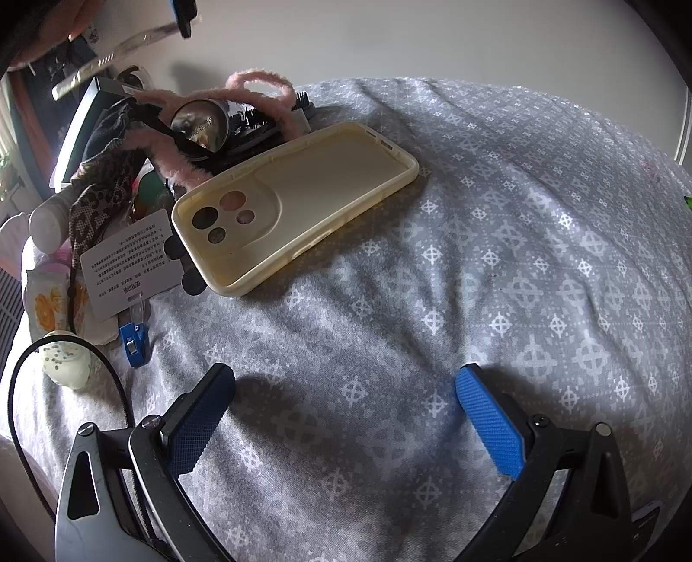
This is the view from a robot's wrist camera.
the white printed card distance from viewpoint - 5.6in.
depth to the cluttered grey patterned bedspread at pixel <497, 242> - 5.5in.
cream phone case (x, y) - <311, 194>
